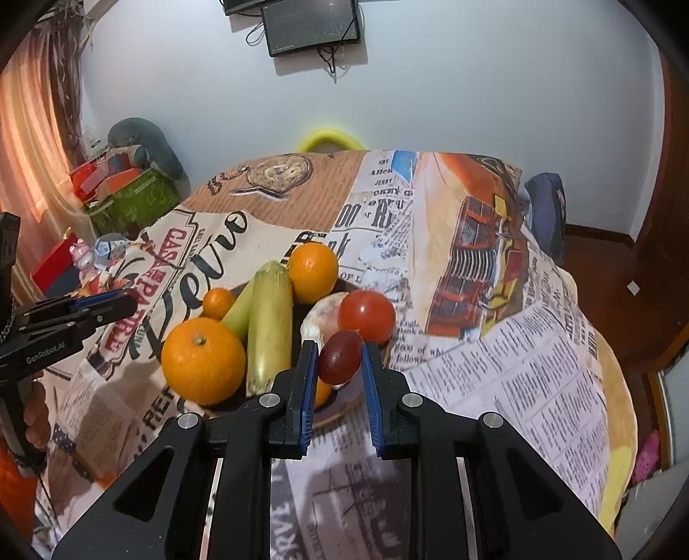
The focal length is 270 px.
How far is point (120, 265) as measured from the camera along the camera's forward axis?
32.4cm

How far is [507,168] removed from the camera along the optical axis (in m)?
0.438

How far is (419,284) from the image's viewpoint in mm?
272

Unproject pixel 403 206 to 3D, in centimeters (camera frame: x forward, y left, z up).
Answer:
(38.0, -10.0, 11.9)

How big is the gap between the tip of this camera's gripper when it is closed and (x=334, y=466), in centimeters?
9.8

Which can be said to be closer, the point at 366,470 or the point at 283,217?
the point at 366,470

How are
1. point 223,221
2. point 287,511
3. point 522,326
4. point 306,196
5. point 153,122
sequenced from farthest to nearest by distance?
point 153,122, point 306,196, point 223,221, point 522,326, point 287,511

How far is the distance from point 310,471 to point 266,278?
0.161 m

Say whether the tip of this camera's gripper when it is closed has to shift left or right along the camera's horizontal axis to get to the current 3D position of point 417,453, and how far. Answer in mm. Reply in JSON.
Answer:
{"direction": "right", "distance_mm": 20}

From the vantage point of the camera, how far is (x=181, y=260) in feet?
1.230

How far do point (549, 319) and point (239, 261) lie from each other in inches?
15.41

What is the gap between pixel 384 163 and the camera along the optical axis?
46.2 cm

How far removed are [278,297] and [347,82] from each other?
113.0 centimetres

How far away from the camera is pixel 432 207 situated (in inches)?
13.72

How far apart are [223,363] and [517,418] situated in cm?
22.4

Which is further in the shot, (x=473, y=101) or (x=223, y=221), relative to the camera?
(x=473, y=101)

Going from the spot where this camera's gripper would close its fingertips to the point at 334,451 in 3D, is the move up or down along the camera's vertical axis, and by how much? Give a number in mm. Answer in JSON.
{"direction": "down", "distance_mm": 84}

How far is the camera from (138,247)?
0.353 m

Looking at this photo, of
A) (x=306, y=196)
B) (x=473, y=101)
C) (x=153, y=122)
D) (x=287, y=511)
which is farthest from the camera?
(x=153, y=122)

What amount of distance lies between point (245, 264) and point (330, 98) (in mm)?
1018

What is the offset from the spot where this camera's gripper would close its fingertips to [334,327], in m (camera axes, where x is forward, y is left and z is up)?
(0.106, 0.003, -0.001)

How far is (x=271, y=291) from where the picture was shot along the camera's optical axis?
0.219 m

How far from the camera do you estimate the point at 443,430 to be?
60mm

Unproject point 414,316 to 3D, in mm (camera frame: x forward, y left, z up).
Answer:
(248, -75, -30)

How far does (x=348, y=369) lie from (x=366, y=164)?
0.454 metres

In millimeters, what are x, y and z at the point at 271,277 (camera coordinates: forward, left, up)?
(227, 57, 7)

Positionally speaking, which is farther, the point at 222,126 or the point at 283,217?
the point at 222,126
